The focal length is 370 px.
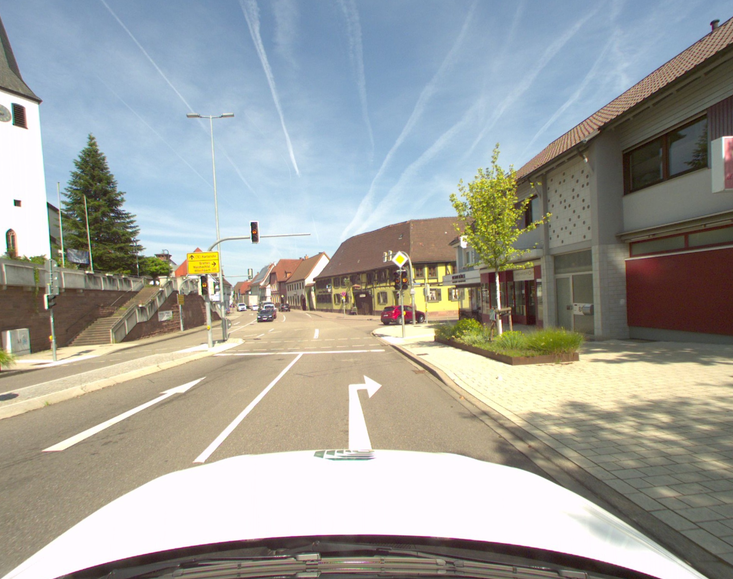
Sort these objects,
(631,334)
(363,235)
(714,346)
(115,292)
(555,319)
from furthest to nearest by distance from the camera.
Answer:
(363,235) → (115,292) → (555,319) → (631,334) → (714,346)

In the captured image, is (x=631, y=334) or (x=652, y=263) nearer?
(x=652, y=263)

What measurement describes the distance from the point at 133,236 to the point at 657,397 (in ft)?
137

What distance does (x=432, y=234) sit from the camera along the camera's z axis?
48.6 metres

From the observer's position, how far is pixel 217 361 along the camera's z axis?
1188cm

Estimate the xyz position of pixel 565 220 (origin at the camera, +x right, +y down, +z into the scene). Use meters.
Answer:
(6.71, -2.30, 13.42)

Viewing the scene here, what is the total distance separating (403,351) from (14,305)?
1969 centimetres

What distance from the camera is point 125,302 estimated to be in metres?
30.0

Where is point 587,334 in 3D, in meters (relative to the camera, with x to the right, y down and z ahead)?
(6.86, 1.42, 12.21)

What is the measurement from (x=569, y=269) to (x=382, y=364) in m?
7.84

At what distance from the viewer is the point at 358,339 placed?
19.2m

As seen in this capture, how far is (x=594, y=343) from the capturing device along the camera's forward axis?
10.9m

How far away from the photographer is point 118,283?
2890 cm

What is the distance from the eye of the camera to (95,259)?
34.3 meters

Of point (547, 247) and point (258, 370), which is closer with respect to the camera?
point (258, 370)

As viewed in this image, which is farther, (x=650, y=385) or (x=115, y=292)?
(x=115, y=292)

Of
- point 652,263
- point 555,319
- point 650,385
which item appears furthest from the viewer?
point 555,319

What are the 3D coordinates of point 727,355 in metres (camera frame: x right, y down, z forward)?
(6.78, 1.26, 7.55)

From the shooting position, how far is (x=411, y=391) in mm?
6792

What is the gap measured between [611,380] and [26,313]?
25204 millimetres

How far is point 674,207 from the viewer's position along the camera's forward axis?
10033 mm

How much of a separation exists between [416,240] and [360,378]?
40.1m

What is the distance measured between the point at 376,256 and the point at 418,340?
118ft
